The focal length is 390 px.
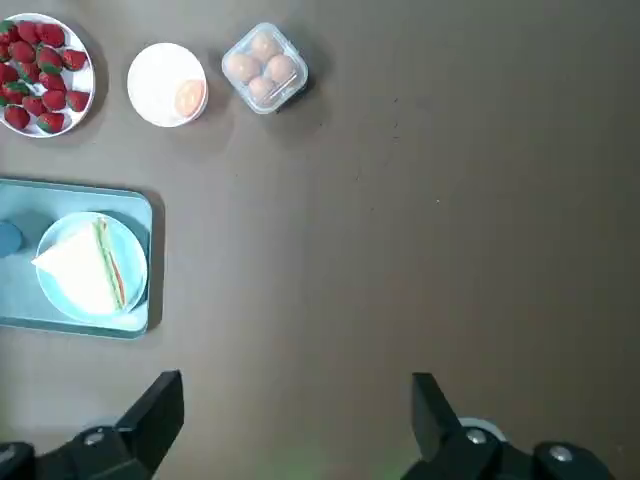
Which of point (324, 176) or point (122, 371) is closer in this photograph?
point (324, 176)

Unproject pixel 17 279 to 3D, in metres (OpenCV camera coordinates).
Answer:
(-0.521, 0.065, 0.658)

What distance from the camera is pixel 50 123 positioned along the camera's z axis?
58.9 cm

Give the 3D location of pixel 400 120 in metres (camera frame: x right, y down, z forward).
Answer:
(0.123, -0.188, 0.600)

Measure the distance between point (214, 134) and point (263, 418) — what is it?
491 mm

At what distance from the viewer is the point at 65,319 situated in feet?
2.170

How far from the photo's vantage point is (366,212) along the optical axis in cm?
62.2

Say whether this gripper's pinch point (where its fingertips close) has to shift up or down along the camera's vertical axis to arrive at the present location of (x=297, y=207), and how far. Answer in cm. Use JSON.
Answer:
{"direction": "up", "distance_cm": 11.0}

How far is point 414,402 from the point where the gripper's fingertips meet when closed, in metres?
0.046

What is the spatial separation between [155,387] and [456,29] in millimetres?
638

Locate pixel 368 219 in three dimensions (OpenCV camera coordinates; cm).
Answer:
(7.6, -3.6, 62.3)

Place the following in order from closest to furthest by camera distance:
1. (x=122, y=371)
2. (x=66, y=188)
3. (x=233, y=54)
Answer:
(x=233, y=54) → (x=66, y=188) → (x=122, y=371)

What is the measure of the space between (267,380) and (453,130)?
514 millimetres

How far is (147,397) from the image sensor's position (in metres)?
0.118

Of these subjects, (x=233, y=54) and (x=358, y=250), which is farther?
(x=358, y=250)

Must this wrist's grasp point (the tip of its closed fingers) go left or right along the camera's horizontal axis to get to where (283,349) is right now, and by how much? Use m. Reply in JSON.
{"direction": "left", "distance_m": 0.056}

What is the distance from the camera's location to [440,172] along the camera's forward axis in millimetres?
608

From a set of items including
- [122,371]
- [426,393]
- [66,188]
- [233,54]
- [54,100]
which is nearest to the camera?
[426,393]

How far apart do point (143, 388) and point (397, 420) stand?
449 millimetres

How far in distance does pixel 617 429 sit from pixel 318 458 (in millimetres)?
512

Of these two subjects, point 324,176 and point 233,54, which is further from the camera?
point 324,176

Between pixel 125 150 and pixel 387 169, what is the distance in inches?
16.67

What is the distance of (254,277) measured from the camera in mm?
644

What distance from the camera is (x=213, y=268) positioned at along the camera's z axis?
2.116ft

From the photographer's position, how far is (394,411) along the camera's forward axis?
0.666 meters

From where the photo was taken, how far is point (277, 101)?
1.866ft

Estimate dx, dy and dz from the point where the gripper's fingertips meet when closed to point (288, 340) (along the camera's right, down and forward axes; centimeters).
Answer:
(-4.7, 11.3, 50.1)
